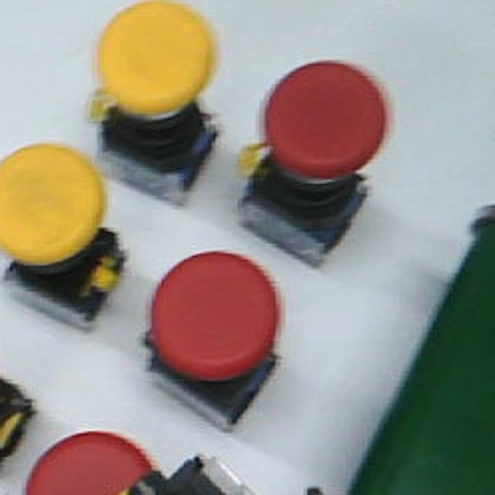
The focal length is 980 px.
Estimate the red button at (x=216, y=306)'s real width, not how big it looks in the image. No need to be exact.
36 millimeters
